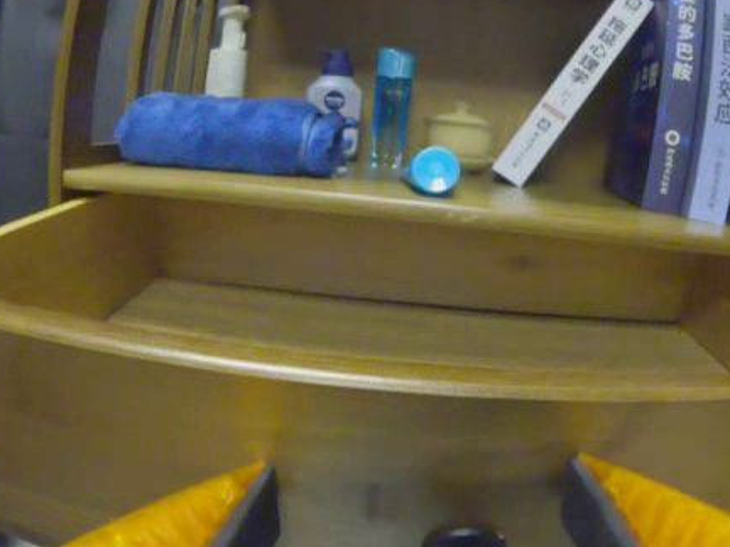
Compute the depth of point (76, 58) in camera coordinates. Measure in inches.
12.2 inches
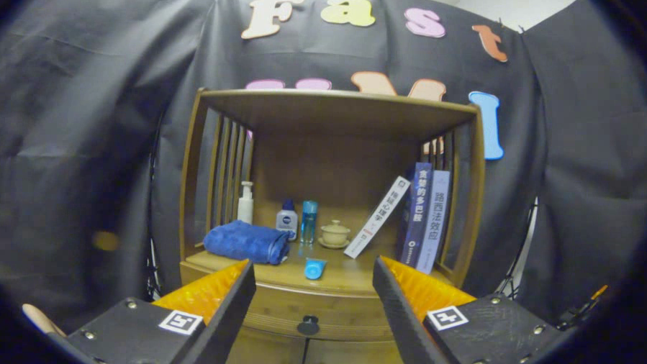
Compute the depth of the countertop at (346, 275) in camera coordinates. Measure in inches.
17.3 inches
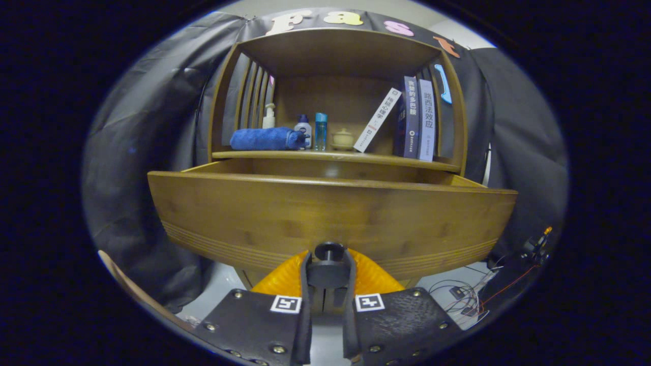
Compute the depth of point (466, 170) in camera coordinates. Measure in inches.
25.8 inches
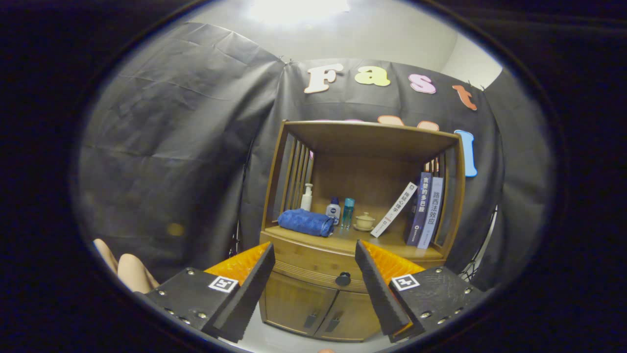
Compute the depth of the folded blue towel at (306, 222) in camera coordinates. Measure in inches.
18.3 inches
